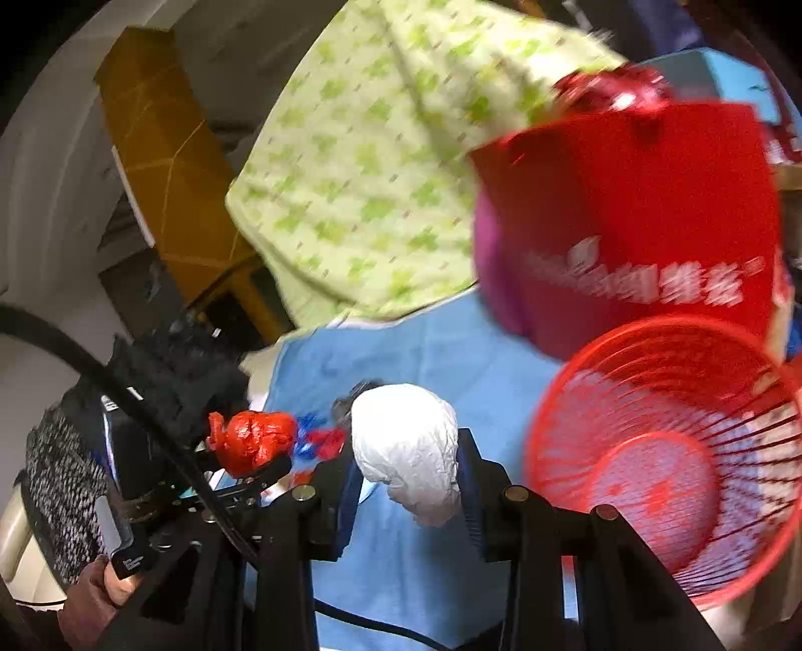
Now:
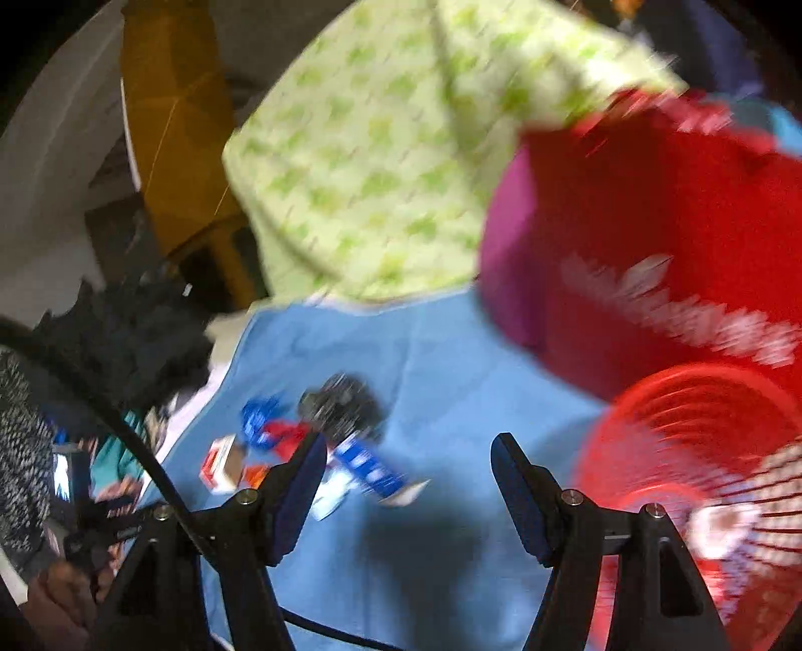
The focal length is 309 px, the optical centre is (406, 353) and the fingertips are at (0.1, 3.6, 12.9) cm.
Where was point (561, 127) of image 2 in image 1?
[491, 141]
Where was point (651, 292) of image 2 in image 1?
[592, 268]
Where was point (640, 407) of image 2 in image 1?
[597, 366]
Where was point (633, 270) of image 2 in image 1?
[574, 253]
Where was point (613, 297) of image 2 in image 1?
[565, 278]
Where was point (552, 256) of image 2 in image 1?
[517, 255]
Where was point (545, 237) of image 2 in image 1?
[508, 238]
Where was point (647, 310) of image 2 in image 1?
[595, 282]
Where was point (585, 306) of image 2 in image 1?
[554, 289]
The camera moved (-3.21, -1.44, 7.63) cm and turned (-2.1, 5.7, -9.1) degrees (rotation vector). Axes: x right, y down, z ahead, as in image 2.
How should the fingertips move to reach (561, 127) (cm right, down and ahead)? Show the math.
Same point in image 1: (491, 141)
Lens distortion: too large to triangulate
Estimated depth ≈ 17.4 cm
Right of the camera ≈ 12.5 cm
Down from the camera ≈ -18.1 cm
Offset = (right, down, depth) - fingertips = (12.5, -18.1, 17.4) - (0.1, 3.6, 12.9) = (12.4, -21.7, 4.5) cm
Between the fingers? no
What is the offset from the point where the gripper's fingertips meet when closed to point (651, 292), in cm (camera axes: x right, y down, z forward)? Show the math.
Same point in image 1: (592, 268)
Lens distortion: too large to triangulate
Estimated depth ≈ 18.6 cm
Right of the camera ≈ 19.8 cm
Down from the camera ≈ -4.9 cm
Offset = (right, down, depth) - fingertips = (19.8, -4.9, 18.6) - (0.1, 3.6, 12.9) = (19.7, -8.5, 5.7) cm
Between the fingers? no
